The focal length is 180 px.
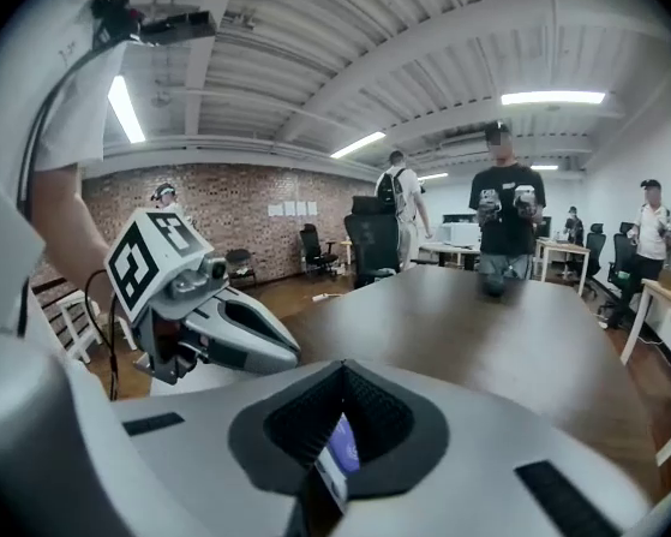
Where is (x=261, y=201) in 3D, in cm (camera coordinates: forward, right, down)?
(334.3, -147.8, -133.4)

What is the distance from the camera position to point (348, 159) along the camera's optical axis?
4.174 metres

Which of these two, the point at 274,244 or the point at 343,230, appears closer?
the point at 274,244

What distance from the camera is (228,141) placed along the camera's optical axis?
2.473 meters

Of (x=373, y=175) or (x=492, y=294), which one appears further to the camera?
(x=373, y=175)

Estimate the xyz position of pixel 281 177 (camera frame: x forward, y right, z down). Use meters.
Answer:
(3.544, -1.152, -1.937)

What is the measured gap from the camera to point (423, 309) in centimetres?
48.6

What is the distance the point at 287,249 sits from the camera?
12.657 ft

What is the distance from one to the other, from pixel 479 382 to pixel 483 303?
35.4cm

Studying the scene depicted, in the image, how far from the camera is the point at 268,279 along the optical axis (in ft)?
11.952

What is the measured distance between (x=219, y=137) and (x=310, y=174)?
216.3 cm

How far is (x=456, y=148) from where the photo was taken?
9.615 feet

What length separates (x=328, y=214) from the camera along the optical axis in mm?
4446

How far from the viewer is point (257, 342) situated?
0.464 ft

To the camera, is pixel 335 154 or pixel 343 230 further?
pixel 343 230

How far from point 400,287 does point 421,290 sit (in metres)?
0.083

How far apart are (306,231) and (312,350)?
3.570 meters
